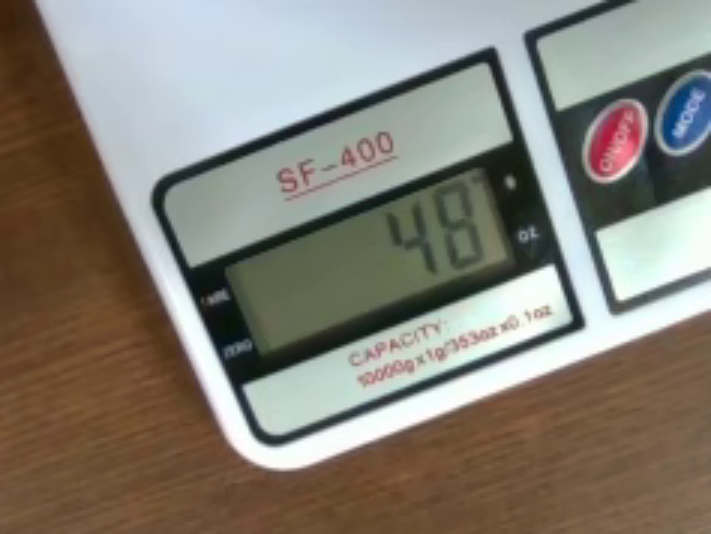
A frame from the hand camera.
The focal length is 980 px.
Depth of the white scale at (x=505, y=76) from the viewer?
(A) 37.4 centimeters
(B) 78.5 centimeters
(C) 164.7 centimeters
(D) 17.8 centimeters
(D) 17.8 centimeters
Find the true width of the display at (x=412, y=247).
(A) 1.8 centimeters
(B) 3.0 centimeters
(A) 1.8 centimeters
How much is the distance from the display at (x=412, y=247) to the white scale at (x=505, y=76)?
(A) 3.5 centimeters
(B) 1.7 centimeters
(A) 3.5 centimeters
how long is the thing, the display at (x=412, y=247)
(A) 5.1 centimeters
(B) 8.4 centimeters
(A) 5.1 centimeters
